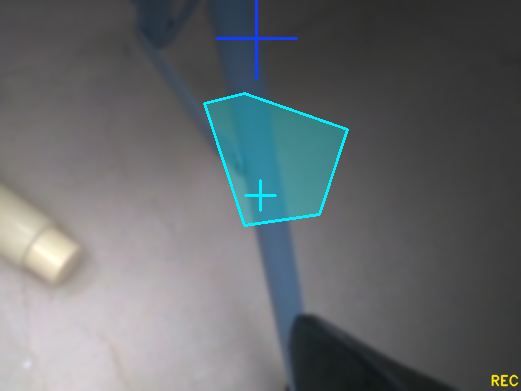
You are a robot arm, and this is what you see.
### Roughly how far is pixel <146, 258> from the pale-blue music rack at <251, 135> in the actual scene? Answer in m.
0.143

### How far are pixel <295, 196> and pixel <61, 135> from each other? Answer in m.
0.142

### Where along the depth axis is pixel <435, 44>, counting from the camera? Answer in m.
0.399

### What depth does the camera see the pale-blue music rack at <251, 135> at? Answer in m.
0.214

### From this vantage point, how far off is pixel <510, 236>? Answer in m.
0.362

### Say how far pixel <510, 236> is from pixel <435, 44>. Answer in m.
0.123

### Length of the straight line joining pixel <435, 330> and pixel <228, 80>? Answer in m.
0.200

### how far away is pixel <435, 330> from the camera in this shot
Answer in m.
0.339

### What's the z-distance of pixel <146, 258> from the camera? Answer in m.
0.332

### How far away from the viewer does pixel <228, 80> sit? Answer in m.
0.205

